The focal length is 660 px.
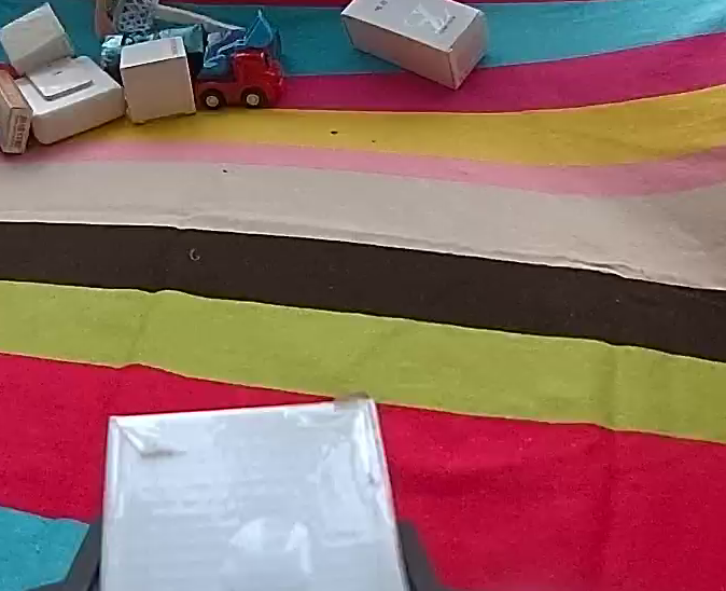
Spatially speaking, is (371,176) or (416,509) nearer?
(416,509)

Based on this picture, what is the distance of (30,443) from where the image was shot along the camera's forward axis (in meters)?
0.208

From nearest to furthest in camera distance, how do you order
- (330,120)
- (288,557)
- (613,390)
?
(288,557) → (613,390) → (330,120)

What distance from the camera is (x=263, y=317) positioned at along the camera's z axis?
0.257 meters

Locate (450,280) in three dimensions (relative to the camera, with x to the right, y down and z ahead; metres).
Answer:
(0.037, -0.006, 0.276)

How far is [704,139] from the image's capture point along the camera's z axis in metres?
0.316

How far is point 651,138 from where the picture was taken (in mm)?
334

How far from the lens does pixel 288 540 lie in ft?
0.280

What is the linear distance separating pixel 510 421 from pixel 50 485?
0.158m

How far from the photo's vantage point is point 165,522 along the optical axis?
8.6cm

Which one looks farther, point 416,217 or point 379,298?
point 416,217

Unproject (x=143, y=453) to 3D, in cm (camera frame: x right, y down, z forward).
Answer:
(-3.3, 2.4, 9.4)

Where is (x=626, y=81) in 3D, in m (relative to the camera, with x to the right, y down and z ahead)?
(0.159, -0.127, 0.358)

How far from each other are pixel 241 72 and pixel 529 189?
0.602 feet

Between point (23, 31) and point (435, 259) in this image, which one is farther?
point (23, 31)

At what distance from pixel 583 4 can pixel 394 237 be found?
0.244m

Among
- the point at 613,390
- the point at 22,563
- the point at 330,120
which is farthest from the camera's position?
the point at 330,120

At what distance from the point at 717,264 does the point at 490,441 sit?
159mm

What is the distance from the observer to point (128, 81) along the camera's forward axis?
362 millimetres

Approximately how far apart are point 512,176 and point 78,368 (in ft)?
0.756

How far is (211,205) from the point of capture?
31.4 centimetres

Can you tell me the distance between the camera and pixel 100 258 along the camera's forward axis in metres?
0.284

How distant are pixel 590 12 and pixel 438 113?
138 mm
